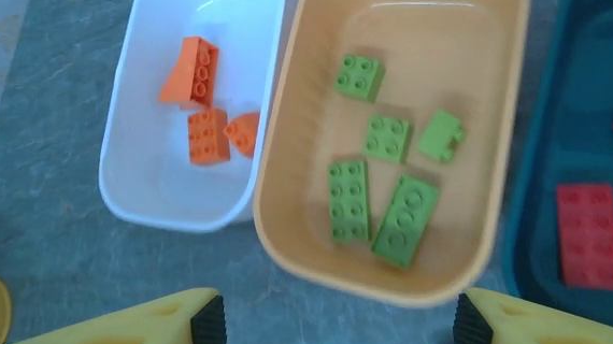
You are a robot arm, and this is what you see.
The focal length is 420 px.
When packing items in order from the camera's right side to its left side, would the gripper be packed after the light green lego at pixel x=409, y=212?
Yes.
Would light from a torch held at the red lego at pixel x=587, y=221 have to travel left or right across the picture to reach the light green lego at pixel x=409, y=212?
Left.
